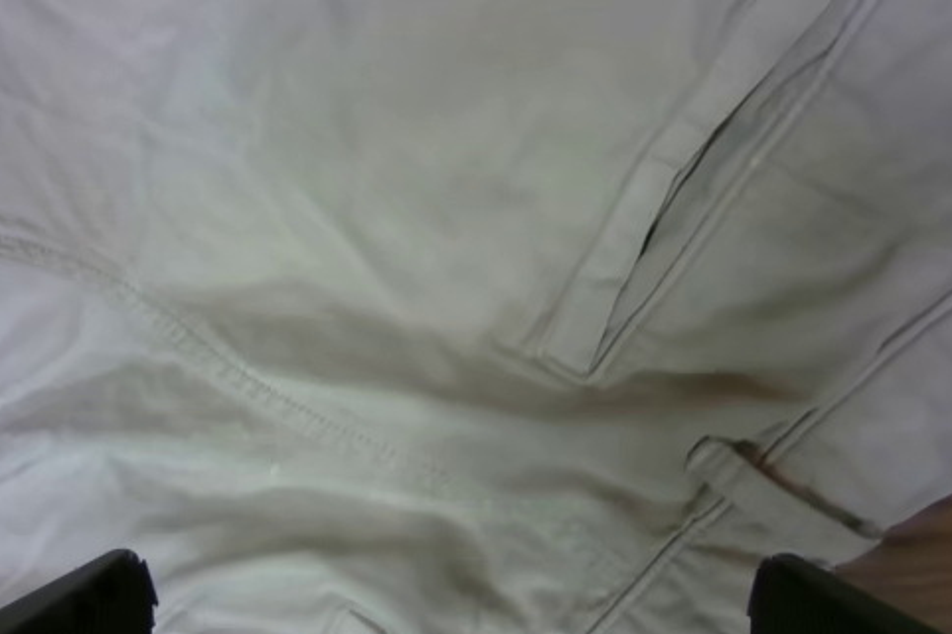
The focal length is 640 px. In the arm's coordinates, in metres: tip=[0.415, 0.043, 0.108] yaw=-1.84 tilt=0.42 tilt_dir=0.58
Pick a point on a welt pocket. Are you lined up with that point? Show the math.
Welt pocket: at (674, 218)
Where the gripper would land: (569, 411)
Error right in the image: about 0.029 m
Error up in the image: about 0.060 m
Image right, in the arm's axes = (cos(yaw), sin(yaw)) = (cos(-1.84), sin(-1.84)) = (-0.266, -0.964)
Image up, in the arm's axes = (-sin(yaw), cos(yaw)) = (0.964, -0.266)
Move = error right * image right + error up * image up = 0.029 * (-0.266, -0.964) + 0.060 * (0.964, -0.266) = (0.050, -0.044) m
Goal = tip + move = (0.415, 0.043) + (0.050, -0.044) = (0.465, -0.001) m
Distance to move = sqrt(0.050^2 + (-0.044)^2) = 0.067 m
Lined up (within 0.02 m)? 0.067 >= 0.02, so no
